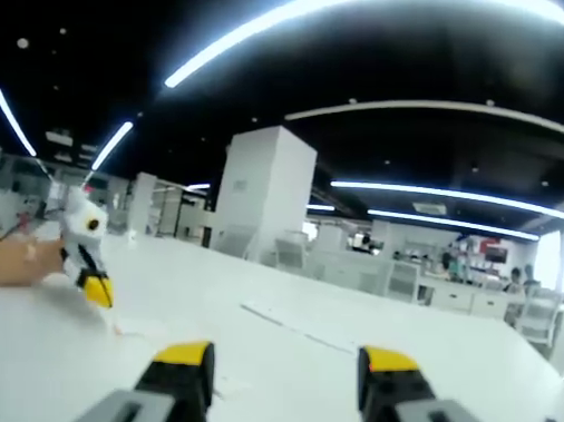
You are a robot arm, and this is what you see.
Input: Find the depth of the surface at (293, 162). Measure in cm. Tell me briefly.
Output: From the lens, the surface at (293, 162) is about 363.5 centimetres away.
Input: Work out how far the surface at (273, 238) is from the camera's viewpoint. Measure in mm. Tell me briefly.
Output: From the viewpoint of this photo, the surface at (273, 238) is 3269 millimetres away.
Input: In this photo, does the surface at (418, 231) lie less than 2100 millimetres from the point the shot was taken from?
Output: No.
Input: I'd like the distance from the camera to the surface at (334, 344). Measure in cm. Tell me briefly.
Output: Seen from the camera, the surface at (334, 344) lies at a depth of 35.0 centimetres.
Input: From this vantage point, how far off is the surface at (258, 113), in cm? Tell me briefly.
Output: From the viewpoint of this photo, the surface at (258, 113) is 324.9 centimetres away.
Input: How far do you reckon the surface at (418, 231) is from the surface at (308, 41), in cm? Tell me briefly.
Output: The Euclidean distance from the surface at (418, 231) to the surface at (308, 41) measures 477.1 centimetres.
